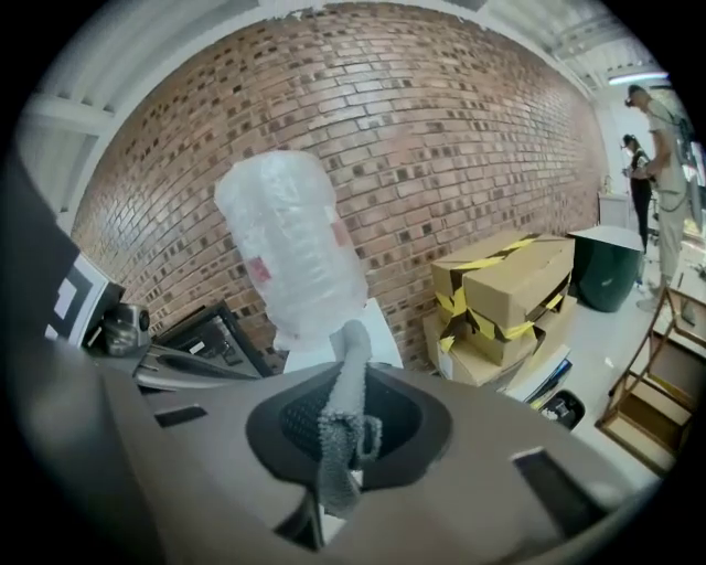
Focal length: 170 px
### How far does the point at column 228, row 275 lie from the point of view of this shot? (Unit: m) Answer in a sentence.
The point at column 228, row 275 lies at roughly 0.631 m from the camera.

### From the camera, how far is the grey cloth? (Unit: m) Answer in a sentence. Not visible? Then just say missing.
The grey cloth has a depth from the camera of 0.082 m.

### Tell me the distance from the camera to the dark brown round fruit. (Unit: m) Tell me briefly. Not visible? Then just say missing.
missing

### So how far is the point at column 384, row 203 from the point at column 496, row 231? (Unit: m) Answer in a sentence.
The estimated distance from the point at column 496, row 231 to the point at column 384, row 203 is 0.636 m.

